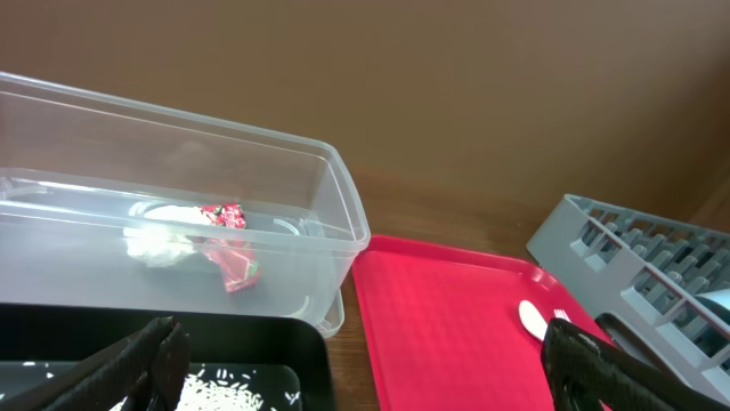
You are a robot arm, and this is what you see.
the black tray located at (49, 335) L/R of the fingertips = Left.
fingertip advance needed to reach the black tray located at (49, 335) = 9 centimeters.
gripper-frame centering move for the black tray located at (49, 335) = Left 19 centimeters / down 9 centimeters.
